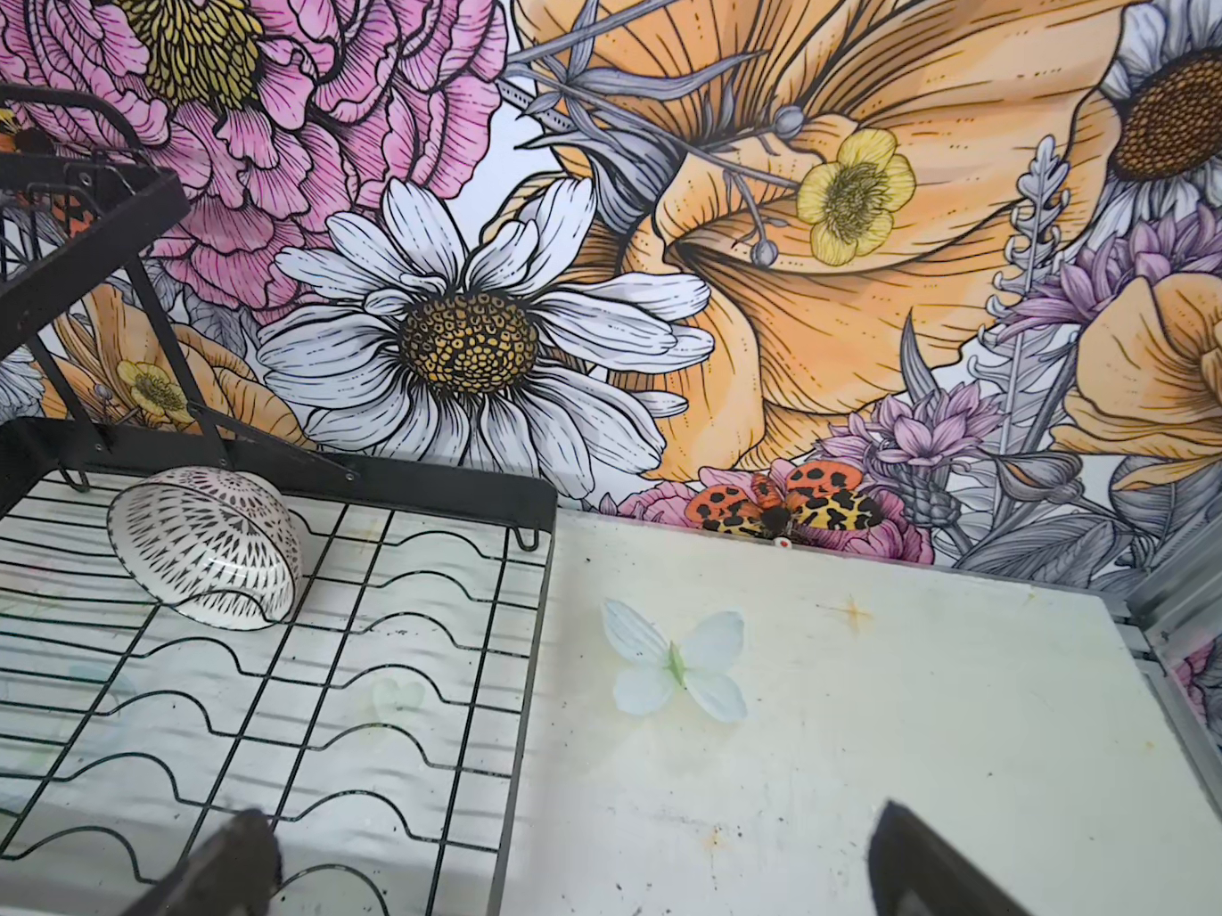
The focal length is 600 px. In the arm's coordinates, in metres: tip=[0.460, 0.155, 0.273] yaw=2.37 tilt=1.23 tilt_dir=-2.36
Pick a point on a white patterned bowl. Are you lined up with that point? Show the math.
White patterned bowl: pixel (209, 543)
Where the gripper would land if lowered vertically: below the image
Error right in the image ≈ -0.233 m
Error up in the image ≈ 0.237 m
Image right, in the arm's axes = (cos(yaw), sin(yaw)) = (cos(2.37), sin(2.37)) = (-0.717, 0.697)
Image up, in the arm's axes = (-sin(yaw), cos(yaw)) = (-0.697, -0.717)
Move = error right · image right + error up · image up = -0.233 · (-0.717, 0.697) + 0.237 · (-0.697, -0.717) = (0.002, -0.332) m
New position = tip + move = (0.460, 0.155) + (0.002, -0.332) = (0.462, -0.177) m
Distance to move = √(0.002² + (-0.332)²) = 0.332 m
Lined up (within 0.02 m)? 0.332 ≥ 0.02, so no
